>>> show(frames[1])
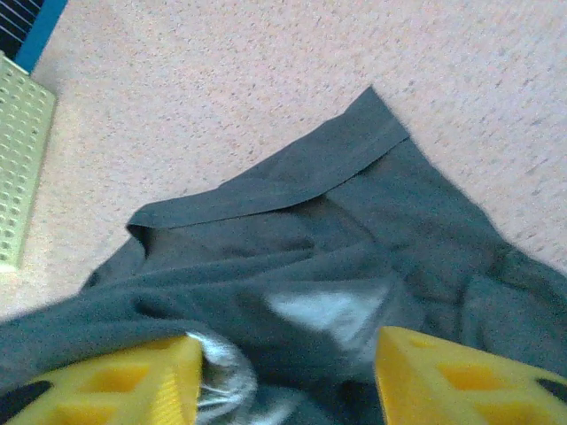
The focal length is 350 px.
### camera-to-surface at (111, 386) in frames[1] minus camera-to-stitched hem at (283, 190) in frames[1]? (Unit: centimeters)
-24.1

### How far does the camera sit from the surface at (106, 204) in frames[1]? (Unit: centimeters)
41.9

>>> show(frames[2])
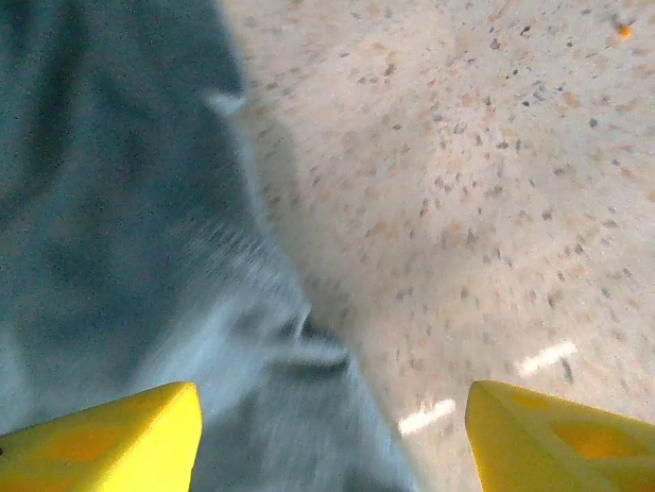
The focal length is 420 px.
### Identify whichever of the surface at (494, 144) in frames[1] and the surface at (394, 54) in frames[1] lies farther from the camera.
surface at (394, 54) in frames[1]

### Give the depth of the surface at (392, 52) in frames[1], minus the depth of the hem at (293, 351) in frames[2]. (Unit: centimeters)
20.3

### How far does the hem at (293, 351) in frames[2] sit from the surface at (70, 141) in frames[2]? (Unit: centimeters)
10.0

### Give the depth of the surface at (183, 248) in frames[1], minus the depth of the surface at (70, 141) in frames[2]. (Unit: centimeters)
20.9

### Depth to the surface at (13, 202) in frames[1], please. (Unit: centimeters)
44.1

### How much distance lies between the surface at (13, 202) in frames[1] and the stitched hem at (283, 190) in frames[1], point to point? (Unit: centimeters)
37.1

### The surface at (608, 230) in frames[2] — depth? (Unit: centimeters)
11.9

